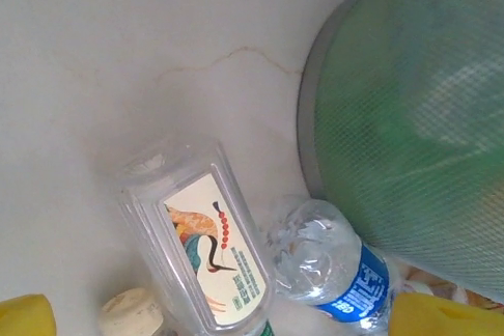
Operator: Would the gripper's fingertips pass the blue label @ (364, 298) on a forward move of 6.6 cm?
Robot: No.
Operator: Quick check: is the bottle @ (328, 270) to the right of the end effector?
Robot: Yes.
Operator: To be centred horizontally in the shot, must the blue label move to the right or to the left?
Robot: Left.
